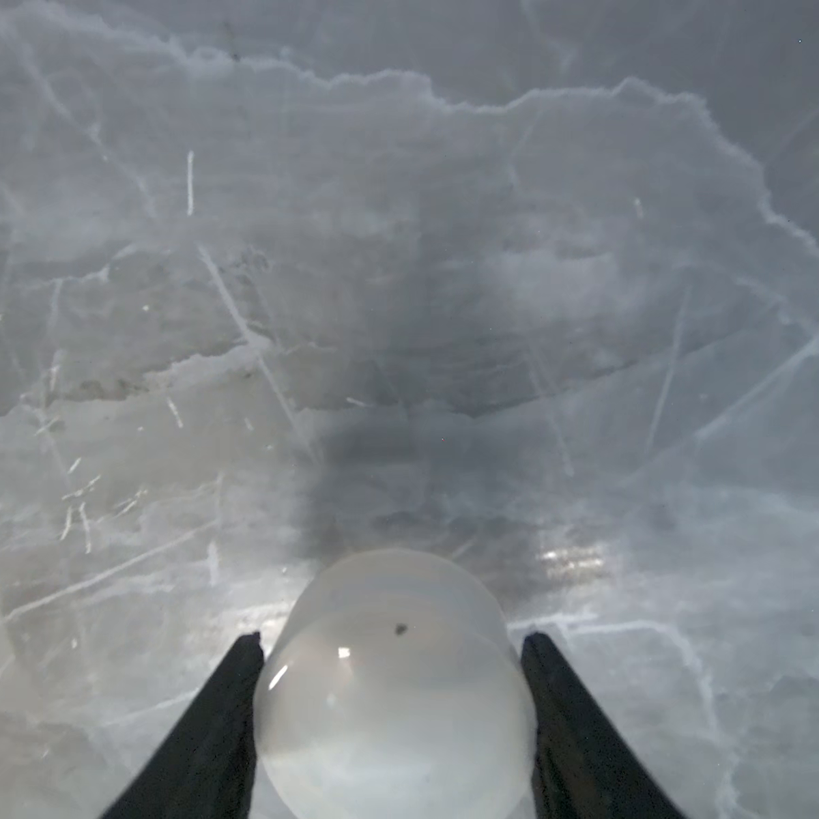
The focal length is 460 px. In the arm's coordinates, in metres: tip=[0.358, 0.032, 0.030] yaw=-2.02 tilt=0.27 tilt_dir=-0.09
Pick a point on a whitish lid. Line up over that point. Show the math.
Whitish lid: pixel (392, 702)
Spot straight below the gripper: (398, 661)
Gap right in the picture ≈ 0.000 m
Gap up in the picture ≈ 0.004 m
Picture right, in the arm's axes = (cos(yaw), sin(yaw)) = (cos(-2.02), sin(-2.02)) = (-0.434, -0.901)
Picture up, in the arm's axes = (-sin(yaw), cos(yaw)) = (0.901, -0.434)
Move = gap right × picture right + gap up × picture up = 0.000 × (-0.434, -0.901) + 0.004 × (0.901, -0.434) = (0.004, -0.002) m
Goal = tip + move = (0.358, 0.032) + (0.004, -0.002) = (0.362, 0.030) m
Distance to move = √(0.004² + (-0.002)²) = 0.004 m
Lined up before moving (within 0.02 m)? 0.004 < 0.02, so yes
